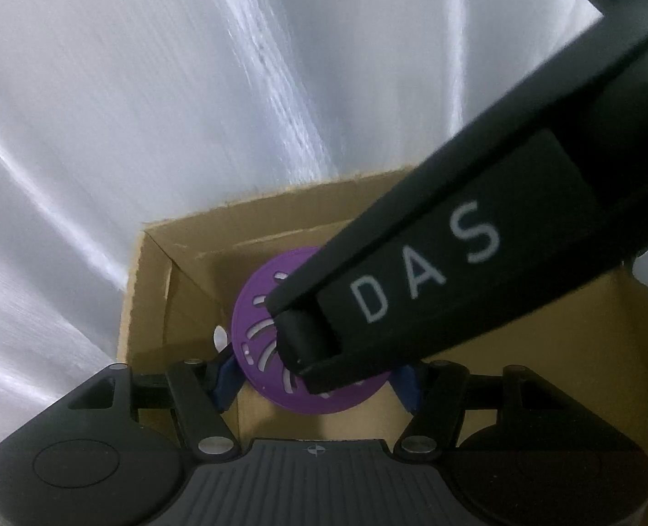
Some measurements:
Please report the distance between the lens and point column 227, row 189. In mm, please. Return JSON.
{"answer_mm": 188}
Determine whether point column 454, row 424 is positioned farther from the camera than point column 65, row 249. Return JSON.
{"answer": false}
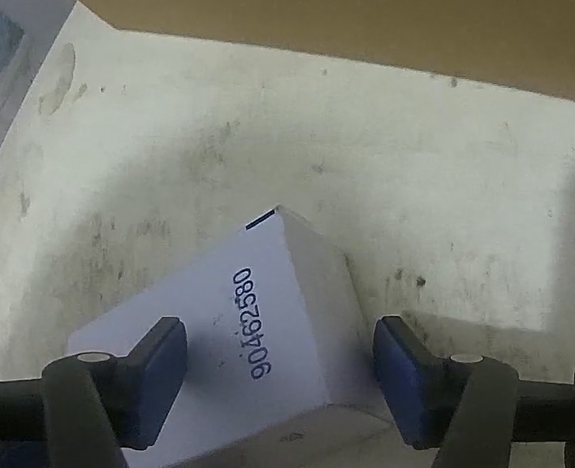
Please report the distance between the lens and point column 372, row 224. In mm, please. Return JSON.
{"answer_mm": 190}
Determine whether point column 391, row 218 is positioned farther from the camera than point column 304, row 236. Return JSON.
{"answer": true}
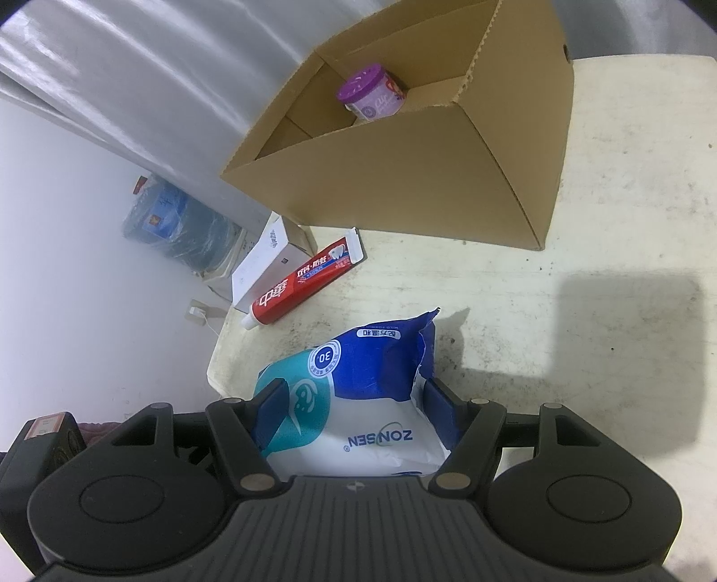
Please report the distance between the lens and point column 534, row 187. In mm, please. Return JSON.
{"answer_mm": 151}
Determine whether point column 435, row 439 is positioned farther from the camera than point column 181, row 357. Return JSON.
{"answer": false}
